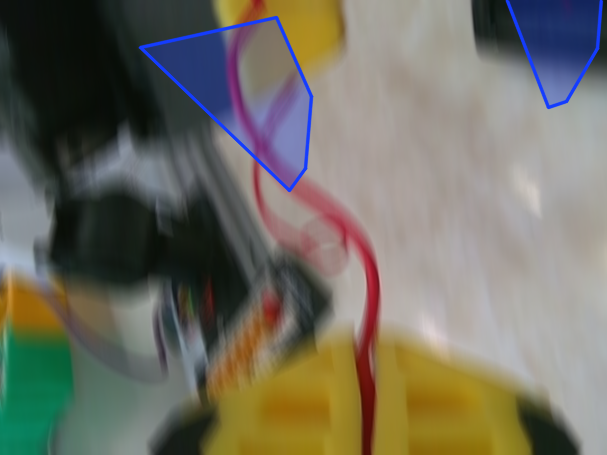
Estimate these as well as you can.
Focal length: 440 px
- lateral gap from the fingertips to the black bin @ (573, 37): right: 11.6 cm
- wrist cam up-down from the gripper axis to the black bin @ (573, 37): up: 4.5 cm
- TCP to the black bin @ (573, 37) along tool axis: 18.0 cm
